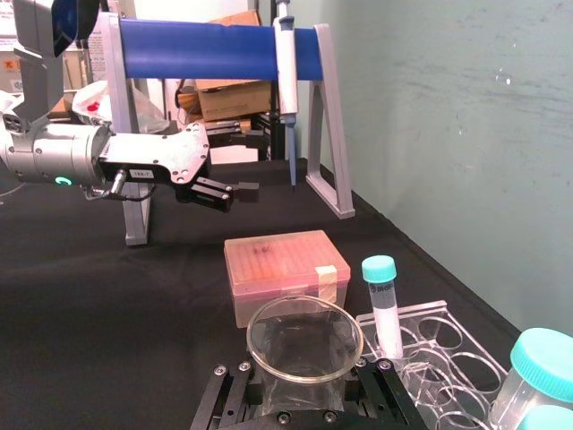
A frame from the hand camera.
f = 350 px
**Find the depth of the surface at (412, 253). Use millimeters. Digits only.**
472

**Find the depth of the surface at (46, 356). Use millimeters. Digits only.**
309

**Find the depth of the surface at (462, 298). Use millimeters. Digits only.**
391

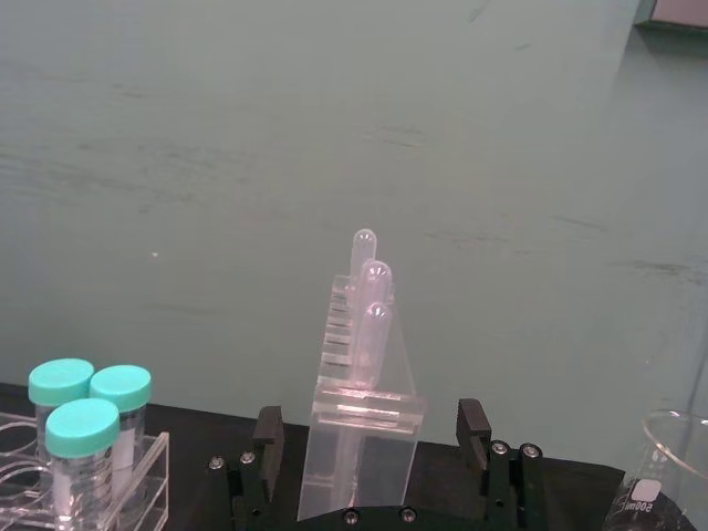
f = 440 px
**Find the depth of the surface at (451, 472). Use millimeters. Digits only.**
404

**Find the depth of the surface at (324, 183). Use millimeters. Digits only.**
609

**Find the depth of the surface at (292, 476). Use millimeters. Digits only.**
373

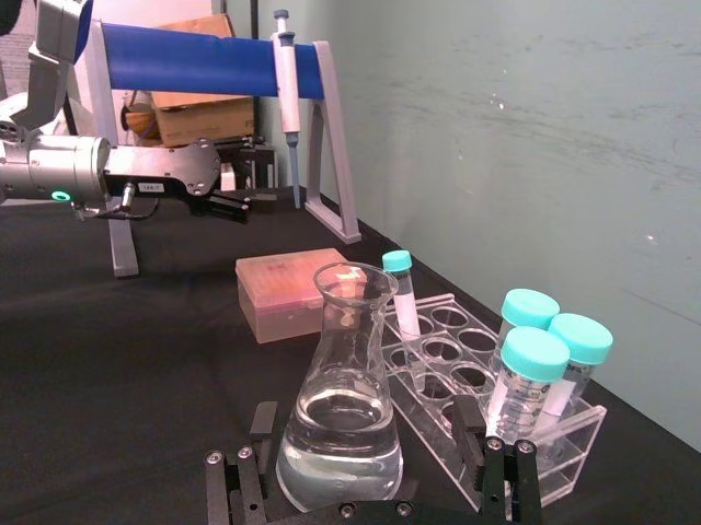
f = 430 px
**Find the depth of the surface at (130, 133). Use millimeters. Digits only.**
2089

**Find the depth of the surface at (513, 162). Use millimeters. Digits only.**
756

**Find the depth of the surface at (529, 419). Use millimeters. Digits only.**
248

